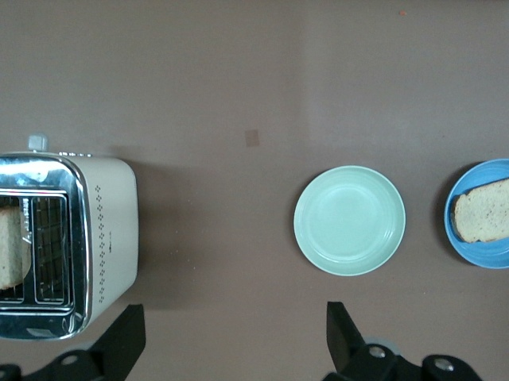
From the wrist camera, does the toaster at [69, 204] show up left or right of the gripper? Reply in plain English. The toaster? left.
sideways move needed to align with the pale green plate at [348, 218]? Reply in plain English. It's 17.7 centimeters right.
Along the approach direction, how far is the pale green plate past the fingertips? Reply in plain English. 39.9 centimeters ahead.
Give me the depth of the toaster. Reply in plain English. 38.6 centimeters from the camera.
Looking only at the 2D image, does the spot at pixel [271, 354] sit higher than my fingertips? No.
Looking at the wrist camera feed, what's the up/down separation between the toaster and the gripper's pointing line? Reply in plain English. Just 2.9 centimeters up.
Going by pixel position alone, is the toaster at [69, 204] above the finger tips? Yes.
